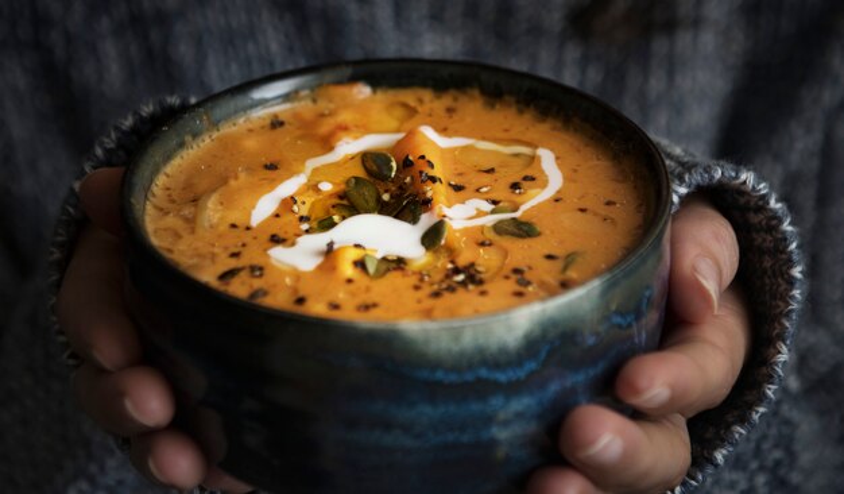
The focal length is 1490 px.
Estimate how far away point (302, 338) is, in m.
0.336
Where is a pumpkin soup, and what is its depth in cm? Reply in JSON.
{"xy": [397, 205], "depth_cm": 40.3}
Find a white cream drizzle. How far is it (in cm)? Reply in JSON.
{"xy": [388, 226], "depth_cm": 39.1}
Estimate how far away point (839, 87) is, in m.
0.593
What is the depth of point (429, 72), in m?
0.453
